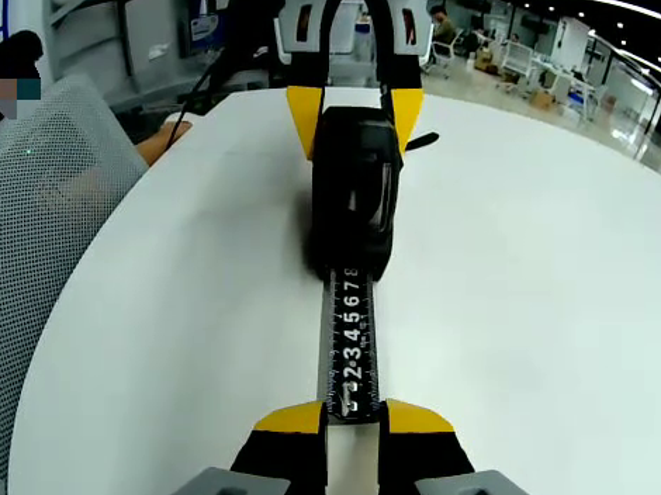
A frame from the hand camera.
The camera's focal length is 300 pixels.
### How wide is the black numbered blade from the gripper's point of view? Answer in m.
0.021 m.

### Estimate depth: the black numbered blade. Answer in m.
0.124 m.

